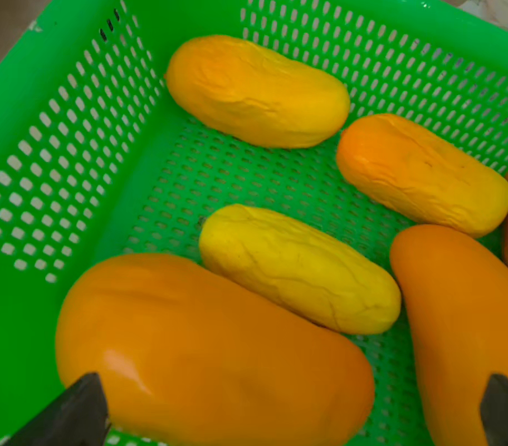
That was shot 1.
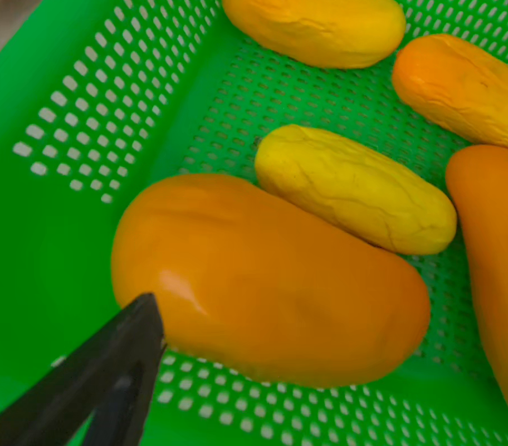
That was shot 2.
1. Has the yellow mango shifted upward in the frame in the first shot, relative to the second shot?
No
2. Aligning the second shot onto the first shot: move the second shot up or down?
Down
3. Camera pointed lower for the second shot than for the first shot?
Yes
